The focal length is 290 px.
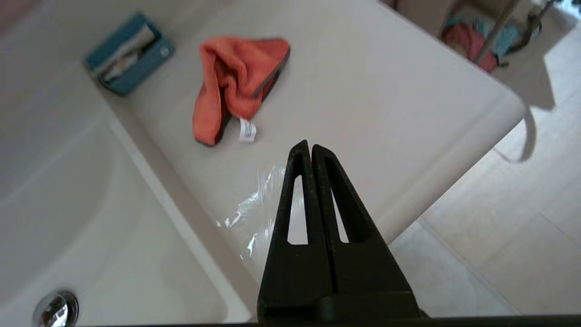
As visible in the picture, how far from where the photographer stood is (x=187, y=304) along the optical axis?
39.2 cm

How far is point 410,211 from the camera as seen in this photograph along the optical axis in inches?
12.99

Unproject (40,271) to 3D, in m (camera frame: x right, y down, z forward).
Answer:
(-0.443, 0.188, 0.508)

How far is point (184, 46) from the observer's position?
481 mm

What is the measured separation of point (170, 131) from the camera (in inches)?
17.25

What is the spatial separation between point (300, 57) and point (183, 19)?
0.231 metres

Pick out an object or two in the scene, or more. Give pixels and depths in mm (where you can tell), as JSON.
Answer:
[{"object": "thin clear film", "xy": [253, 208]}, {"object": "counter", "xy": [363, 113], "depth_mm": 376}, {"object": "towel", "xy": [235, 84], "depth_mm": 391}]

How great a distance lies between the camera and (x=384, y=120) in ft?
1.202

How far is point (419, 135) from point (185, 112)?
0.332 meters

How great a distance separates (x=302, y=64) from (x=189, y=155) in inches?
8.25

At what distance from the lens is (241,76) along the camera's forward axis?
387mm

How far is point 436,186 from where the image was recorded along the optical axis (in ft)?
1.086

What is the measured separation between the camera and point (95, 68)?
1.448 ft

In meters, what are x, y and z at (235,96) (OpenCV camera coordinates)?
(-0.076, -0.091, 0.393)

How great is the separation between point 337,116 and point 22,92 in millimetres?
492
